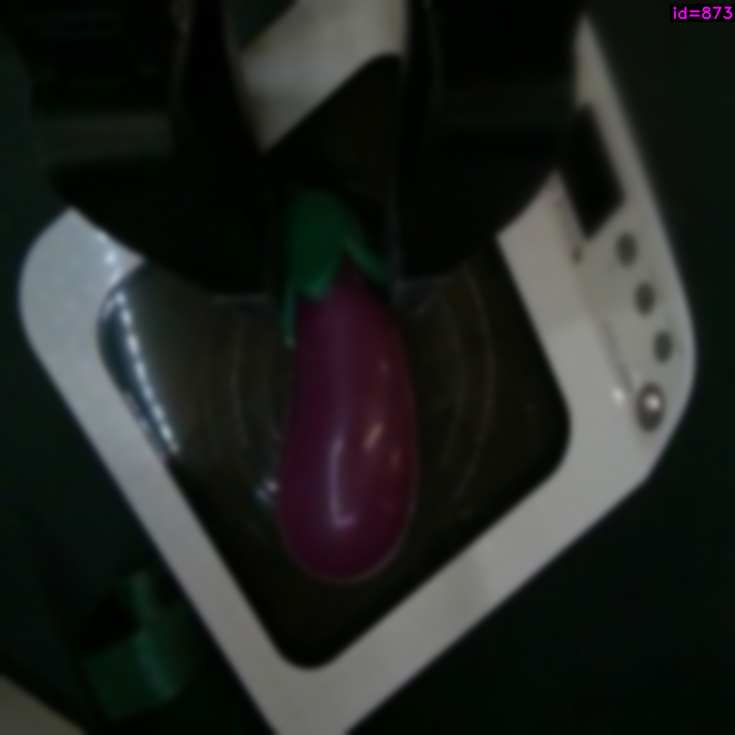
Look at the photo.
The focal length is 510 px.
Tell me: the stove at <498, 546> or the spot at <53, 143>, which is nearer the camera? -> the spot at <53, 143>
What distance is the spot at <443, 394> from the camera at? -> 17.2 centimetres
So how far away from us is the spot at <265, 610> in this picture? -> 17.6 centimetres
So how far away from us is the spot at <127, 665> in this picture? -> 16.6 centimetres
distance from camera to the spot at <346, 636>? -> 17.9 centimetres
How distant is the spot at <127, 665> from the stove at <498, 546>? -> 12.8 centimetres
